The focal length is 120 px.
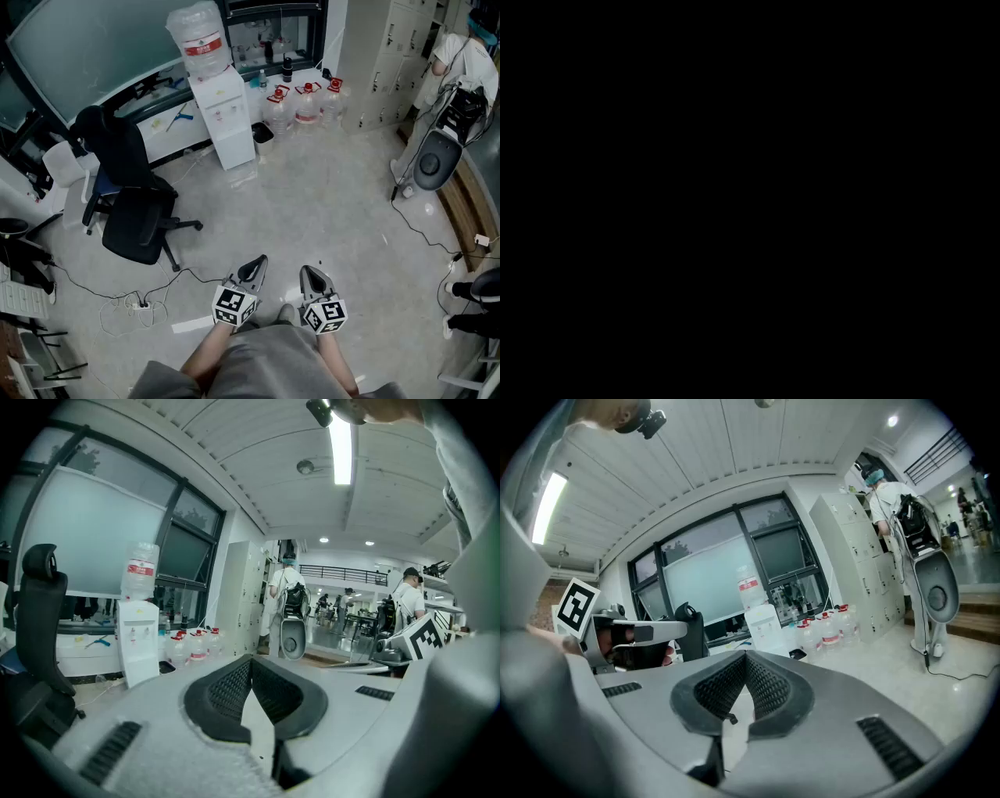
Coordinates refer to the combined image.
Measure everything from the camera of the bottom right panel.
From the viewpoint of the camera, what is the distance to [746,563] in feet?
6.096

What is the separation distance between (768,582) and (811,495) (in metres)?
1.633

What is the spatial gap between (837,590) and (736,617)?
64.53 inches

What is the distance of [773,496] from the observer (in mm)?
1808

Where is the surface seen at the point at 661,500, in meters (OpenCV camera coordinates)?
(-1.403, -1.529, 1.348)

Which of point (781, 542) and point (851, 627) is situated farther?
point (781, 542)

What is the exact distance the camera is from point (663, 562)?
1.972 m

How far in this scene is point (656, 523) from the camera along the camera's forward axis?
5.178 feet

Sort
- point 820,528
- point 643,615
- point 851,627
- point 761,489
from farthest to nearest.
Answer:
point 643,615 > point 761,489 > point 820,528 > point 851,627

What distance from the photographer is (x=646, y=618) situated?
2.014 metres

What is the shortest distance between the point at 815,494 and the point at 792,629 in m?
2.221

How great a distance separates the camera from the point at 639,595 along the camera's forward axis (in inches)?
79.09

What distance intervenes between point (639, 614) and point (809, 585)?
342.1cm

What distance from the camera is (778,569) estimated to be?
6.099 ft

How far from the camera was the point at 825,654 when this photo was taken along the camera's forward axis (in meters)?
1.190

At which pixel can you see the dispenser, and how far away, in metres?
(763, 629), 1.137 metres

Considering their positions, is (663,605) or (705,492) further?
(663,605)

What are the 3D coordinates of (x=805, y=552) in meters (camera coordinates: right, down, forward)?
(0.984, -0.698, 1.833)
